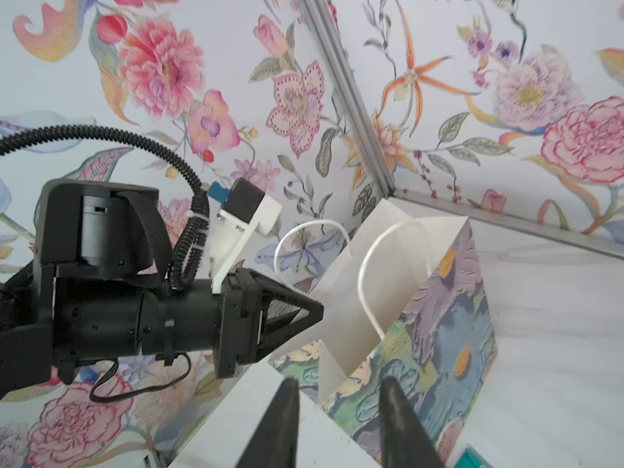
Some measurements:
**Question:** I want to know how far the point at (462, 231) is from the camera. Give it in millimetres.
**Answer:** 293 millimetres

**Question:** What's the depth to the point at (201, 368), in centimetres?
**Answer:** 67.0 centimetres

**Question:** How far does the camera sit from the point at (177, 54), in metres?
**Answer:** 0.489 metres

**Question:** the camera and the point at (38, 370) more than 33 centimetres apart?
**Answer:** no

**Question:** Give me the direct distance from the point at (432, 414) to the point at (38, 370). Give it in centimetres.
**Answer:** 34.3 centimetres

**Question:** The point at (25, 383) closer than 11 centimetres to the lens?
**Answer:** no

